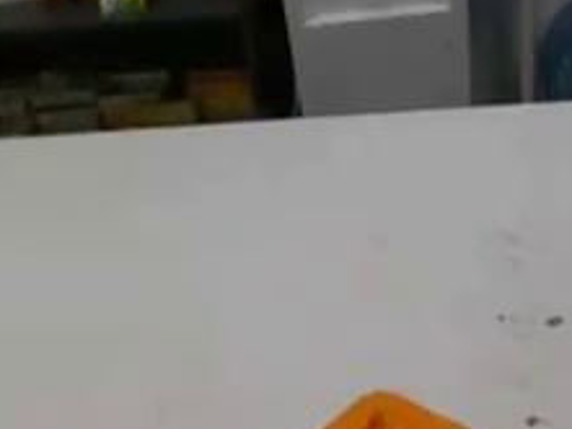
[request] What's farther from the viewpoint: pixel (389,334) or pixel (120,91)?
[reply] pixel (120,91)
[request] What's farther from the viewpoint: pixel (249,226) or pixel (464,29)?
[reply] pixel (464,29)
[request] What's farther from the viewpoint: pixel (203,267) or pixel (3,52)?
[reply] pixel (3,52)
